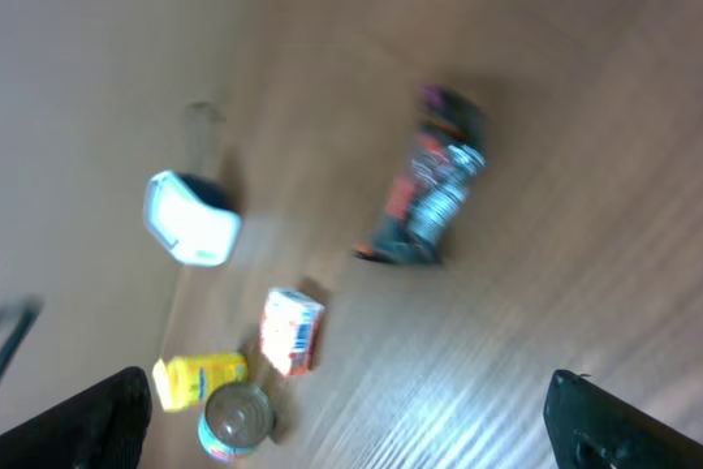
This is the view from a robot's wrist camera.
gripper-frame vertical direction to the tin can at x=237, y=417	down
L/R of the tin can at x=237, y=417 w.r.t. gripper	left
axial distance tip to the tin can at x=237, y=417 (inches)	9.8
